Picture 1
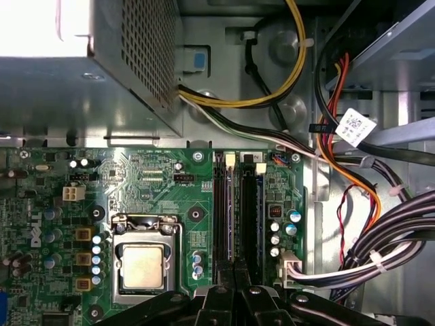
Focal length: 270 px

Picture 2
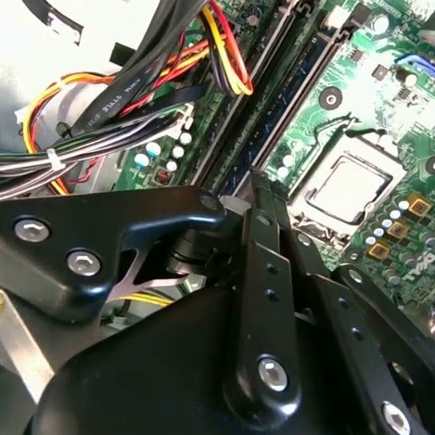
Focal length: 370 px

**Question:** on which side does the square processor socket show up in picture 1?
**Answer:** left

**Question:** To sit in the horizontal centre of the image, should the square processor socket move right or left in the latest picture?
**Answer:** left

